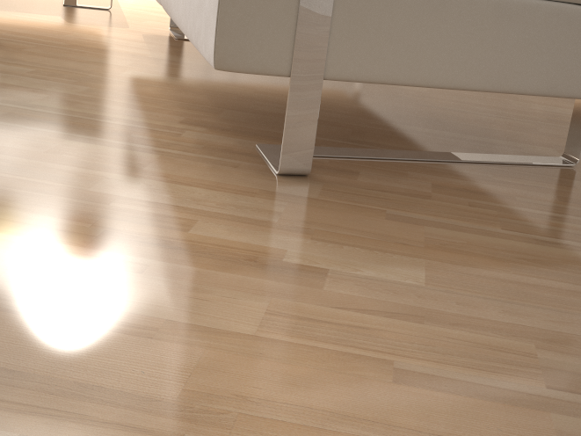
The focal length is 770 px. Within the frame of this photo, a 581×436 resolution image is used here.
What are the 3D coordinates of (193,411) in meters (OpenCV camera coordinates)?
(-0.09, 0.17, 0.73)

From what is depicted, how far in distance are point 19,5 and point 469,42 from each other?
231 centimetres

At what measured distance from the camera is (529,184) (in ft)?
5.14

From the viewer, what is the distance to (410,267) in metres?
1.09

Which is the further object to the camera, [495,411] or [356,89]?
[356,89]

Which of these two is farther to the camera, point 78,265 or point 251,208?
point 251,208

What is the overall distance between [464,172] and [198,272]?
30.4 inches

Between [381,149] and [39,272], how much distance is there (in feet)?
2.91

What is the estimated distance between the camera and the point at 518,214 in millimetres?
1370

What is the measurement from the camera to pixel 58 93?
1.81 metres

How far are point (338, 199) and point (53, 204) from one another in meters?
0.47

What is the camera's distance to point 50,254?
101 centimetres

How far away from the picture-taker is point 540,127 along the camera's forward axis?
2129 mm

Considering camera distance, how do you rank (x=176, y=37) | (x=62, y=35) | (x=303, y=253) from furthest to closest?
(x=176, y=37) → (x=62, y=35) → (x=303, y=253)

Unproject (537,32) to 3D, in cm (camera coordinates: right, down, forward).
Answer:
(48, -36, 144)

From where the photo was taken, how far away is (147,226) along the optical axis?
1128mm

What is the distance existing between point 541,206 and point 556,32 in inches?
13.5

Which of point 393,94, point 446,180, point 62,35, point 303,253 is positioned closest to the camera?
point 303,253

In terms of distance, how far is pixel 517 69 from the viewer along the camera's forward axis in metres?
1.46

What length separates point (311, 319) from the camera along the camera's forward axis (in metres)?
0.92

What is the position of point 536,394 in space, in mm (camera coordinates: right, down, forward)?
(260, 185, 820)

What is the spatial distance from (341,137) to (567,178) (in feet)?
1.66

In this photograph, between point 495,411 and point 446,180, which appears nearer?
point 495,411
